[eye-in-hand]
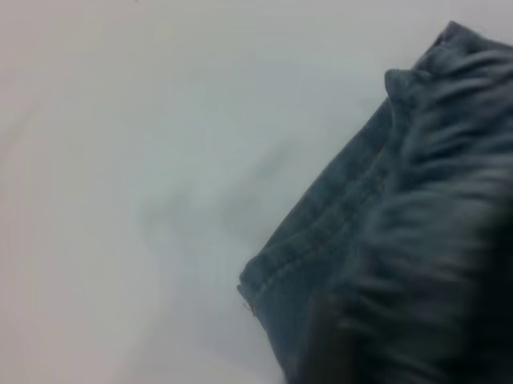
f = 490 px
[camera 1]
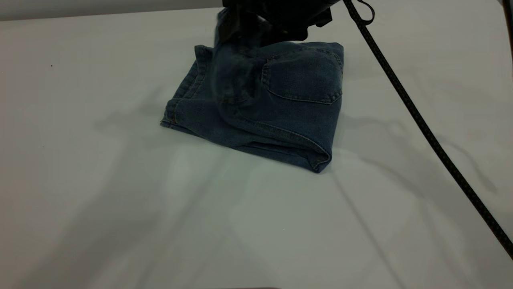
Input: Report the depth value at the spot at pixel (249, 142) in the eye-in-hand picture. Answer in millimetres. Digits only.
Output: 311
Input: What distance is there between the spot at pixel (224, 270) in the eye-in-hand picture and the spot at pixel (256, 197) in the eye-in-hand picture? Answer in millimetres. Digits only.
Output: 48
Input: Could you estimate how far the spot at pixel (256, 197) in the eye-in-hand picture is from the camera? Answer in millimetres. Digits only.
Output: 295
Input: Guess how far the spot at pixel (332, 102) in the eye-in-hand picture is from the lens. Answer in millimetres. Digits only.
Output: 292
